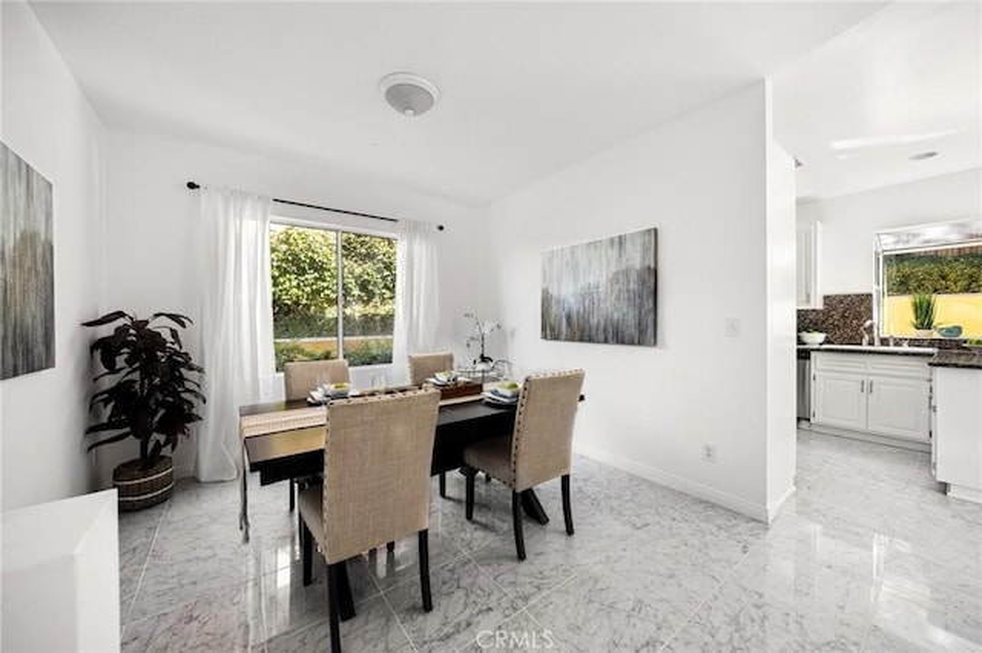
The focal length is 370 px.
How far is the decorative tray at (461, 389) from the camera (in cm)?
237.3
